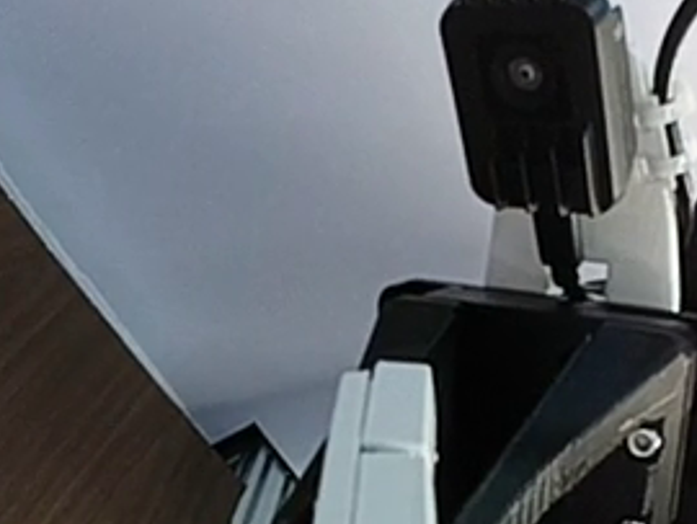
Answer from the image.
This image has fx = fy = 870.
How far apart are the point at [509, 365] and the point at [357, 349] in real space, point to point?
about 22.4 inches

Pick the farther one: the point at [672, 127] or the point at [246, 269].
the point at [246, 269]

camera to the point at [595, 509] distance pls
about 6.9 inches

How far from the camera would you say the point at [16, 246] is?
about 26.0 inches

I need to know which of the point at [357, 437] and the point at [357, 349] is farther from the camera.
the point at [357, 349]

